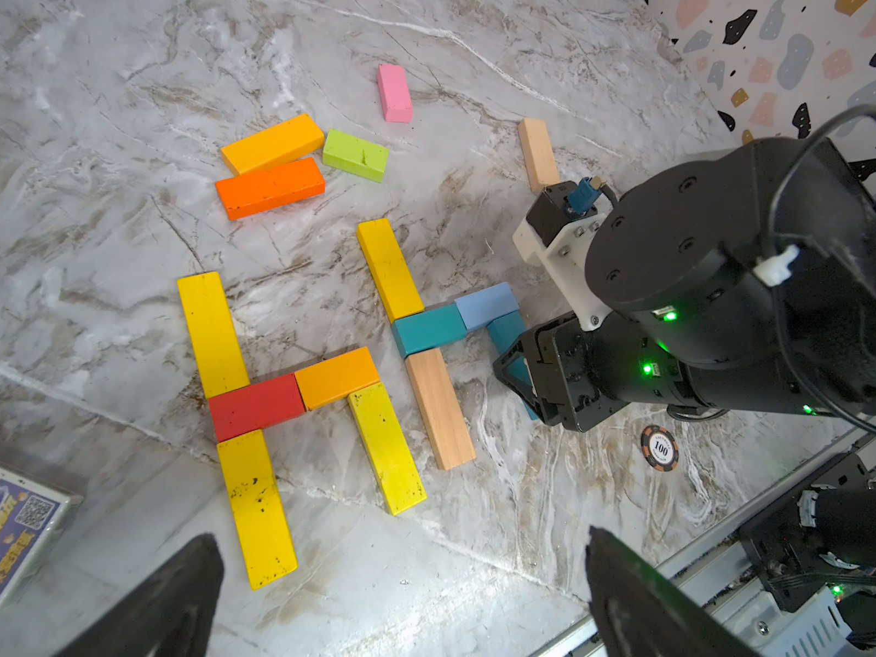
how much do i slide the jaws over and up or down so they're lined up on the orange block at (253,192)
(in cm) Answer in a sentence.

I'd say 12.7 cm left and 5.2 cm up.

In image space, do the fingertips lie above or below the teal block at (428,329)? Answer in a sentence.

In the image, the fingertips are below the teal block at (428,329).

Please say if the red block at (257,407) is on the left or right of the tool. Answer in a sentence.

Pretty sure it's left.

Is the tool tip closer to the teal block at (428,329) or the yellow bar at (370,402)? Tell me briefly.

Nearer: the yellow bar

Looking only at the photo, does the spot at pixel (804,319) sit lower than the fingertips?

No.

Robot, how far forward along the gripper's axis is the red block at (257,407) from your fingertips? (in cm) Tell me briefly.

Roughly 15.2 cm ahead of the tips.

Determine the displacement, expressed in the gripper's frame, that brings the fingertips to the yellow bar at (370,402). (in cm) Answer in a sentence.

Move 2.4 cm left, 7.9 cm down and 17.1 cm forward.

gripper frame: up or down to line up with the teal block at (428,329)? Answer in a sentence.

The gripper should go down.

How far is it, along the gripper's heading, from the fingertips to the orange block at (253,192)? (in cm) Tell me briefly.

27.3 cm more.

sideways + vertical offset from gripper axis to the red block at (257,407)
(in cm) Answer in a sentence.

Aligning the claw with the red block at (257,407) in the gripper frame takes 10.3 cm left and 6.9 cm down.

